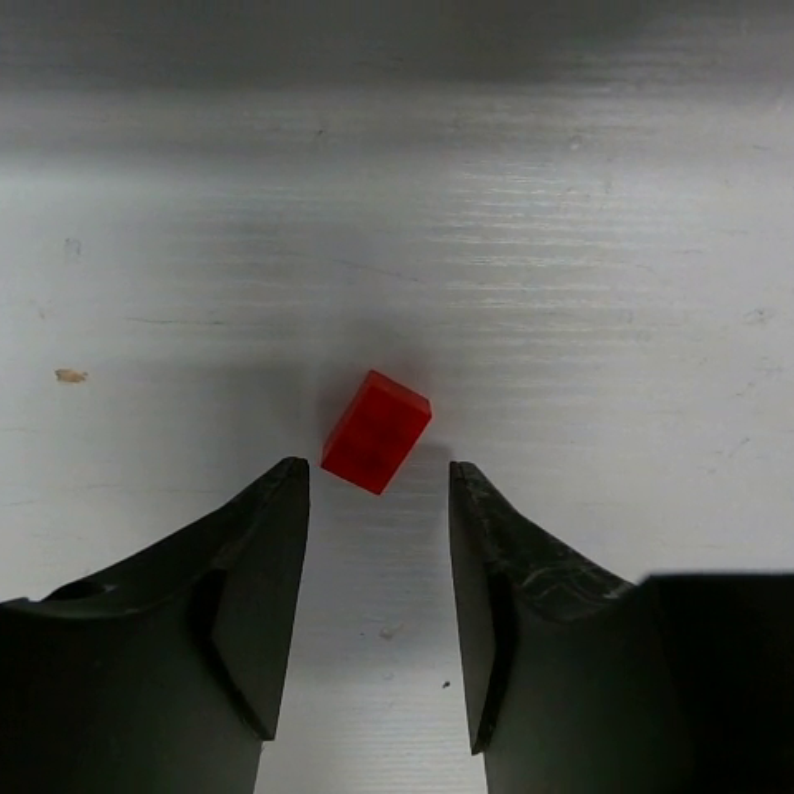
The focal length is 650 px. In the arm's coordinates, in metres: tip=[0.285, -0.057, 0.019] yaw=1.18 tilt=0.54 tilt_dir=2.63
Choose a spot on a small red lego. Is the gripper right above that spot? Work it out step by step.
Small red lego: pixel (384, 420)
Going straight down, the gripper lands at: (375, 471)
Gap right in the picture ≈ 0.002 m
Gap up in the picture ≈ 0.013 m
Picture right, in the arm's axes = (cos(yaw), sin(yaw)) = (cos(1.18), sin(1.18)) = (0.381, 0.925)
Picture up, in the arm's axes = (-sin(yaw), cos(yaw)) = (-0.925, 0.381)
Move = gap right · picture right + gap up · picture up = 0.002 · (0.381, 0.925) + 0.013 · (-0.925, 0.381) = (-0.011, 0.007) m
New position = tip + move = (0.285, -0.057) + (-0.011, 0.007) = (0.274, -0.050) m
Length of the move = √((-0.011)² + 0.007²) = 0.013 m
Lined up (within 0.02 m)? 0.013 < 0.02, so yes
